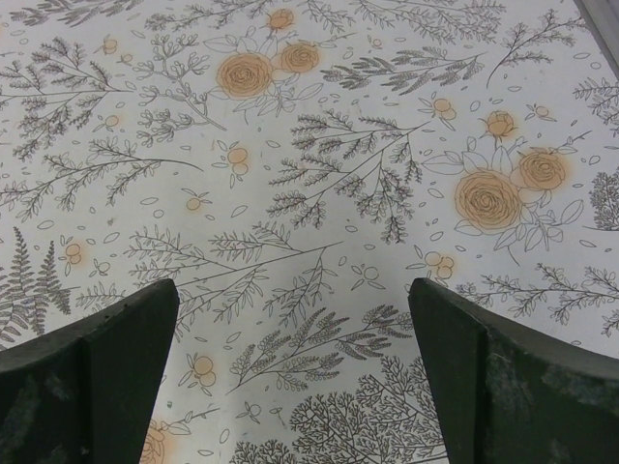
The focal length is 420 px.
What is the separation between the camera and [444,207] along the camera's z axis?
253 millimetres

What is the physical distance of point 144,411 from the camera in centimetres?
11.6

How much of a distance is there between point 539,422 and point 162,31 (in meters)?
0.335

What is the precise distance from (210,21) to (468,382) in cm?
30.8

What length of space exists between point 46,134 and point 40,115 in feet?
0.061

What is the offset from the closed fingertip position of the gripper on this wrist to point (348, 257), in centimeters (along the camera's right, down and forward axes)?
(2.8, -0.5, 9.5)

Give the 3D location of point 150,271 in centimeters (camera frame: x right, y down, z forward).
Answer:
(-9.4, 2.3, 24.3)

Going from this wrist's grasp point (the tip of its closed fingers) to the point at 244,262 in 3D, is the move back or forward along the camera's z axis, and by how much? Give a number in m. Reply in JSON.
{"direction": "forward", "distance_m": 0.095}

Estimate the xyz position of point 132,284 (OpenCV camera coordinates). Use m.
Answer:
(-0.103, 0.031, 0.240)

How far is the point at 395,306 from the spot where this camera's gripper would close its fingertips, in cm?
10.2

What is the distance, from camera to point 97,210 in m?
0.258

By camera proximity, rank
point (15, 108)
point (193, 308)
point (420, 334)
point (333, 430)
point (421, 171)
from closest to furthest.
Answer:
point (420, 334) → point (333, 430) → point (193, 308) → point (421, 171) → point (15, 108)

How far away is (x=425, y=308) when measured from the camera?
0.135m

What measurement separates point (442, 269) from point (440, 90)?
0.409 feet

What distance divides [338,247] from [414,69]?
140 millimetres

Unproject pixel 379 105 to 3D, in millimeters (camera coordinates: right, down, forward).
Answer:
(46, -84, 280)

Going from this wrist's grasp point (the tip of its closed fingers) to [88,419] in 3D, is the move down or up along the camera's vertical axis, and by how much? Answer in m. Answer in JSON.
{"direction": "down", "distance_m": 0.019}

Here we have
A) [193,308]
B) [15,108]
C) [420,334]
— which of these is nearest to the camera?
[420,334]

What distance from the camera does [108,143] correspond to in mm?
275

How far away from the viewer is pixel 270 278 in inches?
9.46

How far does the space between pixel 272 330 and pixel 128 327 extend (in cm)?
13.1

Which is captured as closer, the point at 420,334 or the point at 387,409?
the point at 420,334

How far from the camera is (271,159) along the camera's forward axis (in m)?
0.268

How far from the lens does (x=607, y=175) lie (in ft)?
0.848

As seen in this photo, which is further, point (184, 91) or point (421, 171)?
point (184, 91)

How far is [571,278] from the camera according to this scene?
0.776 ft

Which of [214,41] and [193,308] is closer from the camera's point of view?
[193,308]
